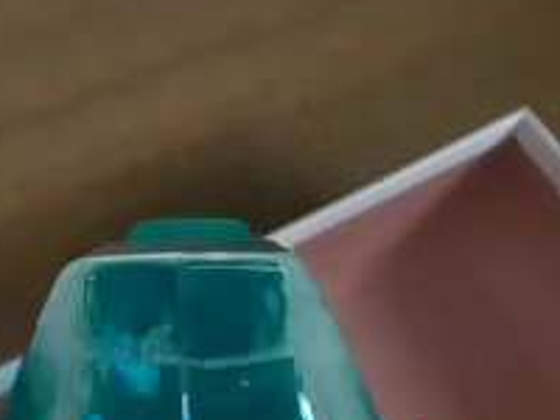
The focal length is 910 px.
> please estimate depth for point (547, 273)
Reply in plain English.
Point (547, 273) appears at a camera distance of 29.1 cm.
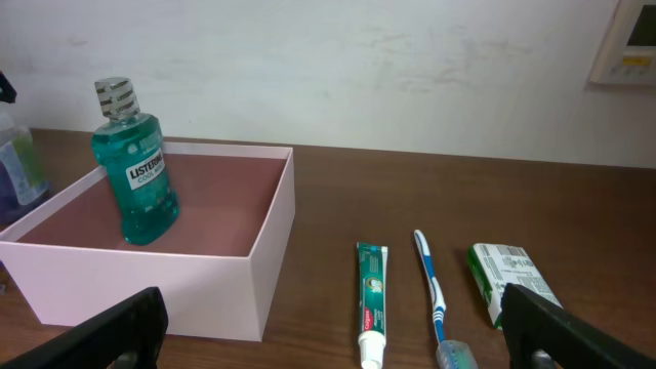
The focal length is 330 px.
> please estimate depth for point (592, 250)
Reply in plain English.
Point (592, 250) appears at a camera distance of 38.3 cm.
